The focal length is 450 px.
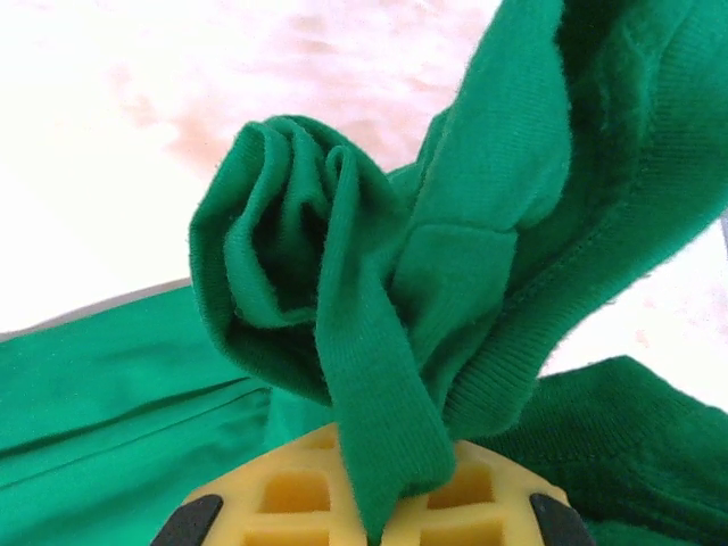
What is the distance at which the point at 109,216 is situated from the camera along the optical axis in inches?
8.71

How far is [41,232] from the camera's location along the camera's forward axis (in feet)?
0.701

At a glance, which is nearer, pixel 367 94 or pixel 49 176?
pixel 49 176

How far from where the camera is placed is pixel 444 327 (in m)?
0.070

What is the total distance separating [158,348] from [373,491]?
0.599ft

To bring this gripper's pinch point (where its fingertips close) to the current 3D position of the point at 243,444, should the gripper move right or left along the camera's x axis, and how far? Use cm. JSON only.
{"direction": "left", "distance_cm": 5.8}

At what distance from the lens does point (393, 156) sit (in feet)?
0.846

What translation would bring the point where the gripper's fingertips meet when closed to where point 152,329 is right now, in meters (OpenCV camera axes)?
(-0.103, -0.010, 0.123)

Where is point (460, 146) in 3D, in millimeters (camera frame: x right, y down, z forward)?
(13, -18, 62)

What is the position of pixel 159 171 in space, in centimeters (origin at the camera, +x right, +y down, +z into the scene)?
(-10.5, -5.5, 22.9)

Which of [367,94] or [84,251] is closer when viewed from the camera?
[84,251]

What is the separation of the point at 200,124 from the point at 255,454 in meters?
0.172

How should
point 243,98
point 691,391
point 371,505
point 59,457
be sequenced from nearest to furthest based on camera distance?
point 371,505 → point 59,457 → point 243,98 → point 691,391

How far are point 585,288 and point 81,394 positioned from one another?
220 millimetres

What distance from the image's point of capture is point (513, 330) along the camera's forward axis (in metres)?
0.073

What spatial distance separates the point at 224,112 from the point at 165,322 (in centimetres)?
11.6

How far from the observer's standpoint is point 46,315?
0.210m

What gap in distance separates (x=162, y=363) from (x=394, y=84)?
0.200 m

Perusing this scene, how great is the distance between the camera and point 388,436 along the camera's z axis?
0.061 meters

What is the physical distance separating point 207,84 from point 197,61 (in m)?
0.014

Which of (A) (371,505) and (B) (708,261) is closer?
(A) (371,505)

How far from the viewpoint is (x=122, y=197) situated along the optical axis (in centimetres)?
22.4

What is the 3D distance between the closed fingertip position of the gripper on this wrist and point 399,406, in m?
0.037

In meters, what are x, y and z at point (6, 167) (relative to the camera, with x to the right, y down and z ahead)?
(-0.173, -0.053, 0.214)

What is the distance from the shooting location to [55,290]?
0.212 metres

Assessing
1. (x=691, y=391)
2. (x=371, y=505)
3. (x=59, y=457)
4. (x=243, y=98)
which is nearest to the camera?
(x=371, y=505)

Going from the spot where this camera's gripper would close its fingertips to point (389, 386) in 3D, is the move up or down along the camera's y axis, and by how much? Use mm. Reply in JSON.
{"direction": "up", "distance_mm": 20}
